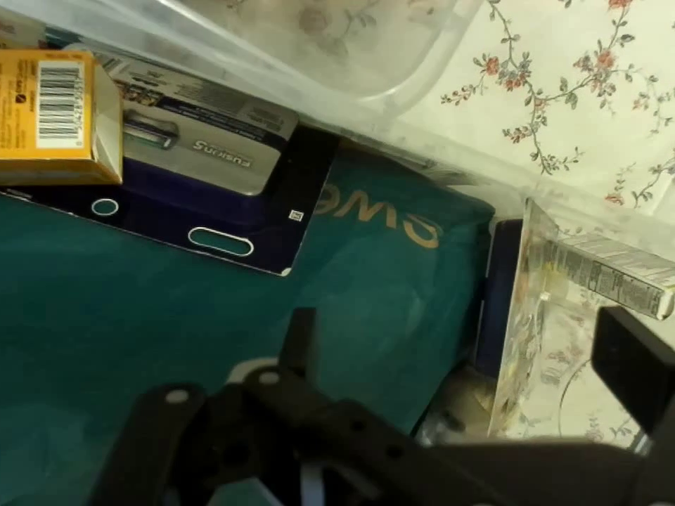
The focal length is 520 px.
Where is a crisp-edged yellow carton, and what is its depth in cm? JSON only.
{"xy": [2, 120], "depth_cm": 21.2}
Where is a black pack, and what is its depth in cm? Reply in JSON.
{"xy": [248, 217], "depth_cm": 26.9}
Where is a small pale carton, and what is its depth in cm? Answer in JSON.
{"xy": [634, 274], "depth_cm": 32.7}
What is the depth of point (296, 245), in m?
0.268
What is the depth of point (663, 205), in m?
0.562
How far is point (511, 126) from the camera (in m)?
0.477
